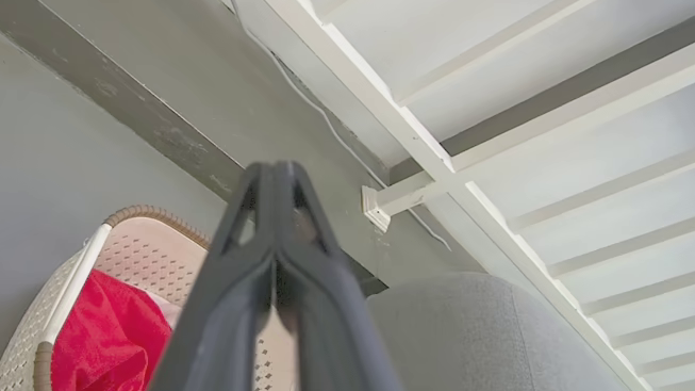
Of pixel <441, 332> and pixel <253, 23>, the one nearer the lens is pixel <441, 332>.
Pixel <395, 216> and pixel <136, 125> differ in depth, and the closer of them is pixel <136, 125>.
The photo places pixel <284, 7> at a depth of 69.4 cm.
Of pixel <188, 220> and pixel <3, 88>, nearest the camera position is pixel <3, 88>.
